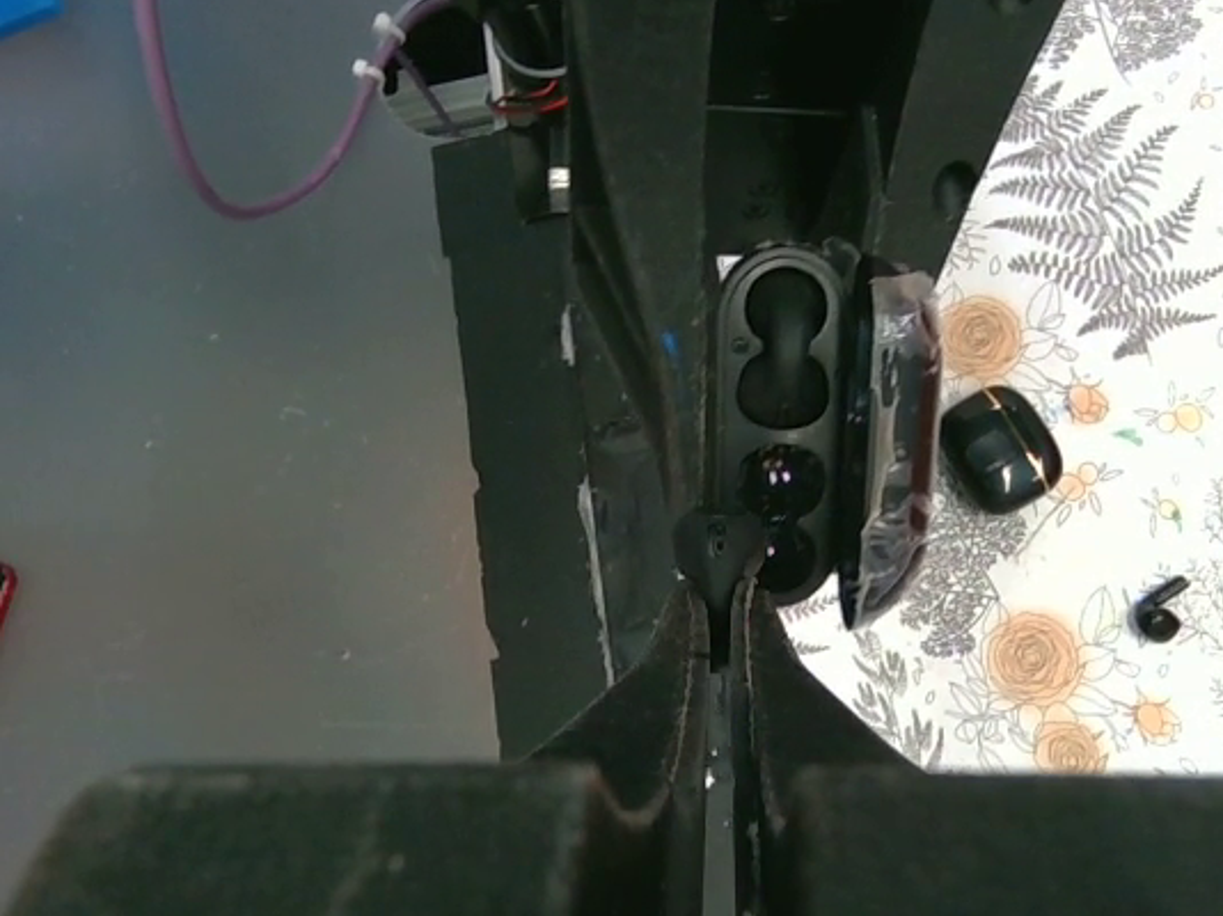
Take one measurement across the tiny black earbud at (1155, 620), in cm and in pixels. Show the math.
Real span: about 2.5 cm
Edges: (1152, 642), (1162, 585)
Span in the image = sqrt((1162 - 1152)^2 + (642 - 585)^2) = 58 px
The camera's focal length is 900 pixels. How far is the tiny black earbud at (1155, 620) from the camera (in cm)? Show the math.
Depth = focal length * real span / span in the image = 900 * 2.5 / 58 = 38.8 cm
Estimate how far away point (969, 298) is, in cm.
42.0
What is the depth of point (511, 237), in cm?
45.6
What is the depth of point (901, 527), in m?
0.152
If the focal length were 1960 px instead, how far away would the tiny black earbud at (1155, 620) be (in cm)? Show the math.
Depth = focal length * real span / span in the image = 1960 * 2.5 / 58 = 84.5 cm
